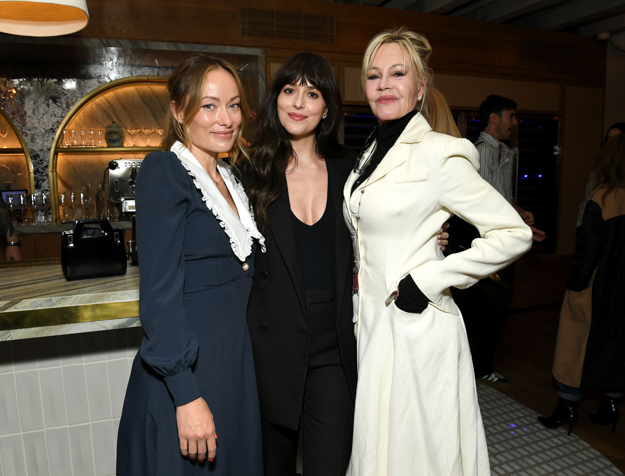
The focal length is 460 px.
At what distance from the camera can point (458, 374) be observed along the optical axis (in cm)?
159

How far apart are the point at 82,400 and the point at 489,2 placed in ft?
19.4

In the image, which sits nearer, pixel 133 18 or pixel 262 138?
pixel 262 138

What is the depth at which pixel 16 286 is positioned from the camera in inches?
68.2

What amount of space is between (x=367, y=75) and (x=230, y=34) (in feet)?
9.89

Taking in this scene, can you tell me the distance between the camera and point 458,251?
2625 millimetres

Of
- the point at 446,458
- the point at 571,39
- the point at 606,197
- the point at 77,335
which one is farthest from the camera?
the point at 571,39

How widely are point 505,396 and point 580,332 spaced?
0.88 meters

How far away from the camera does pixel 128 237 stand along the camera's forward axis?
5.09 m

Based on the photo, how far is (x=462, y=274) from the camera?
5.00ft

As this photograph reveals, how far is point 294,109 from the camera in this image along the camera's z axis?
1.80m

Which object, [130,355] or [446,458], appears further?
[130,355]

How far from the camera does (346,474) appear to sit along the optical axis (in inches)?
69.3

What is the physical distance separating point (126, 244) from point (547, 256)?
5.29m

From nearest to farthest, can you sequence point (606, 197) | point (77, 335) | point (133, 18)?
point (77, 335) < point (606, 197) < point (133, 18)

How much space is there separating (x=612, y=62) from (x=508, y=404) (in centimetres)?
510

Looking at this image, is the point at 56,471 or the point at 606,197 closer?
the point at 56,471

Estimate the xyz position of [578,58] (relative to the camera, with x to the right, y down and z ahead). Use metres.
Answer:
(3.43, -2.32, 5.88)

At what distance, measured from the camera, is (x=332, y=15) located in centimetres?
457

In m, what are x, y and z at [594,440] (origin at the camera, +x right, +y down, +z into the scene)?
(1.86, 1.33, 3.00)

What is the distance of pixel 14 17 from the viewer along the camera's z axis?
2.16m

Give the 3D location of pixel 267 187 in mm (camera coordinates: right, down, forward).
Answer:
(-168, -191, 1723)

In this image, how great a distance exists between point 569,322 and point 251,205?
2.56 meters
